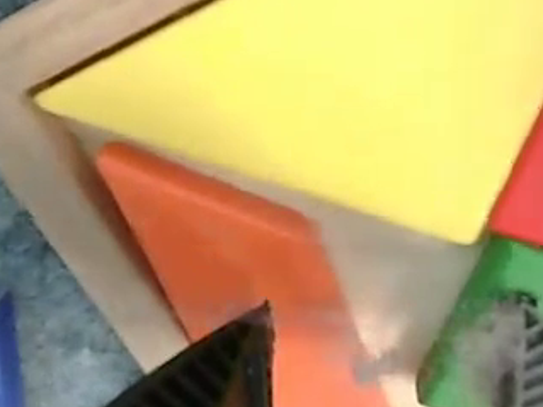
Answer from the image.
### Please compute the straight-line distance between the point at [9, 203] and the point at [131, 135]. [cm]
3.0

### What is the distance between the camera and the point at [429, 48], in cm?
10.4

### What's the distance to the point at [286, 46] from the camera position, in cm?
10.5

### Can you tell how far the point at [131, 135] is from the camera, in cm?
11.3

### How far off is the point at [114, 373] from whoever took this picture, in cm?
14.4

